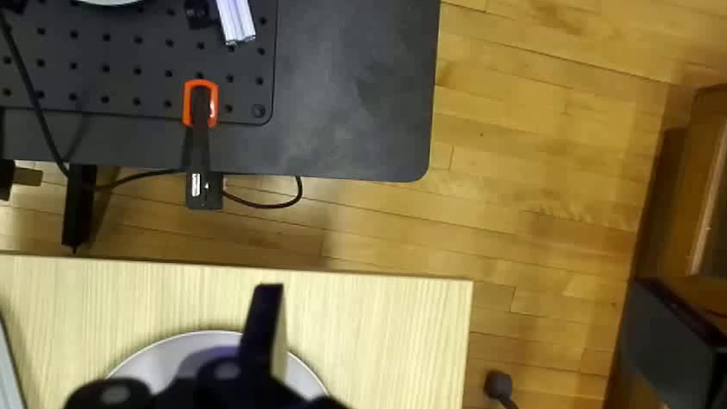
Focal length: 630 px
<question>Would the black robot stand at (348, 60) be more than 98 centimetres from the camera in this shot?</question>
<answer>No</answer>
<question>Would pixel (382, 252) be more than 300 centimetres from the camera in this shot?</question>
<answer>No</answer>
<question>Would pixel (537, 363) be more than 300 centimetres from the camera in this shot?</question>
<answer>No</answer>
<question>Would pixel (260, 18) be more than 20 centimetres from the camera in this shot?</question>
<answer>Yes</answer>
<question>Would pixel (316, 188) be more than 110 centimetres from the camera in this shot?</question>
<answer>Yes</answer>
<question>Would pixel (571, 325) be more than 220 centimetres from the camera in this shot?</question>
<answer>No</answer>
